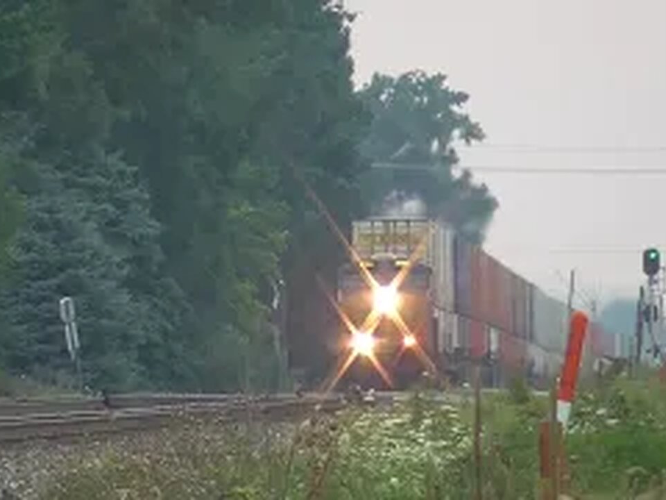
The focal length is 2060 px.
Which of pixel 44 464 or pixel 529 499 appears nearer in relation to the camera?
pixel 529 499

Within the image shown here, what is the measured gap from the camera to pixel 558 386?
38.7 feet

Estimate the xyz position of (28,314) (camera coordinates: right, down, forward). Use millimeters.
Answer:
(-6812, 1434, 46038)

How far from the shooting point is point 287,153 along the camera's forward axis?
232 ft

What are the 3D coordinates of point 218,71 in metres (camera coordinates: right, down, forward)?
(-3.27, -5.06, 58.69)

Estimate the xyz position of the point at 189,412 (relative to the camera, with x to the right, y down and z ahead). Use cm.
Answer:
(-144, 162, 2058)

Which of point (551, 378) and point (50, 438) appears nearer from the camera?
point (551, 378)

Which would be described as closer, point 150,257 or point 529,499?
point 529,499

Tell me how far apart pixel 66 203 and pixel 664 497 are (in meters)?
36.4

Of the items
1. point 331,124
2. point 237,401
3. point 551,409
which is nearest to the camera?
point 551,409

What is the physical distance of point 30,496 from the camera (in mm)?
15286

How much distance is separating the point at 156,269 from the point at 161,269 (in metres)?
2.06

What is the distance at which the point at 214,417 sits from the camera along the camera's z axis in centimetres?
1735

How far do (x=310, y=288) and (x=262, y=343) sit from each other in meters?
12.7

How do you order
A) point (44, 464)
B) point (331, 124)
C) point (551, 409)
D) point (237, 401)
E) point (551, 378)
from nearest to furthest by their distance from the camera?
point (551, 409) → point (551, 378) → point (44, 464) → point (237, 401) → point (331, 124)

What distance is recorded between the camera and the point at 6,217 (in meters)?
42.3

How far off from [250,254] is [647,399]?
42.4 metres

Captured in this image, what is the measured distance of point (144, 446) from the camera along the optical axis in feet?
58.8

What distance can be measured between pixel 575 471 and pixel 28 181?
33.4 metres

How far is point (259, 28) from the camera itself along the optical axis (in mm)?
62858

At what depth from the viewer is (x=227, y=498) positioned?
482 inches

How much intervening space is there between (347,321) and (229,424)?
30.6 meters

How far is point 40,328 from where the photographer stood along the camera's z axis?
46.3 meters
